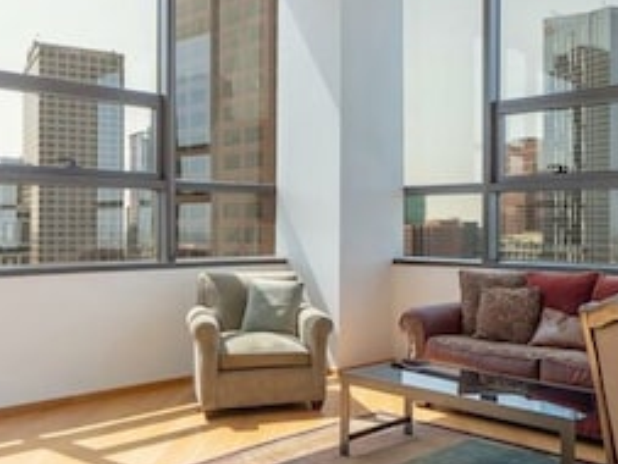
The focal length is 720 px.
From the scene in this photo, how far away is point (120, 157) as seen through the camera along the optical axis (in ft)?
16.9

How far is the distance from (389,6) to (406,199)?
157 cm

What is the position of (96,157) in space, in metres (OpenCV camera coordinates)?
(-1.35, -0.50, 5.04)

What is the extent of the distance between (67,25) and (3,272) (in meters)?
1.63

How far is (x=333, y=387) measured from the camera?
16.8 feet

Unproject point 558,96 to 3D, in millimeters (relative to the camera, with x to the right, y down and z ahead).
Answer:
(1773, -963, 4827)

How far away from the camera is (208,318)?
4.40 m

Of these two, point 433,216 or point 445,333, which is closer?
point 445,333

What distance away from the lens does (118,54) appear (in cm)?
515

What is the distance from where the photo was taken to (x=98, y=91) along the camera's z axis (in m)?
5.04

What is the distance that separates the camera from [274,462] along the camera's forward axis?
3526 millimetres

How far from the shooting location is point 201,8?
5.51m

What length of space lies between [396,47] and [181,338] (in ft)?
9.18

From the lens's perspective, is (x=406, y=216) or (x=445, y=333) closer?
(x=445, y=333)

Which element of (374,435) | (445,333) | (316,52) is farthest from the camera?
(316,52)

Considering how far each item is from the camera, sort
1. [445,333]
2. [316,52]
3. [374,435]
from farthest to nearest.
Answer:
1. [316,52]
2. [445,333]
3. [374,435]

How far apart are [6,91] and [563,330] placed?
143 inches

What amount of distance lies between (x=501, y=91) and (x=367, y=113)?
3.43 ft

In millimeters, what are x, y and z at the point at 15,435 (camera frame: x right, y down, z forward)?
(-1508, 1078, 4149)

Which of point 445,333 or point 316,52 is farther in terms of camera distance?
point 316,52

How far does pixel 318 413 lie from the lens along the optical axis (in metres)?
4.37

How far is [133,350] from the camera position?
5051mm

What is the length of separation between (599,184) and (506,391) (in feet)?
6.62
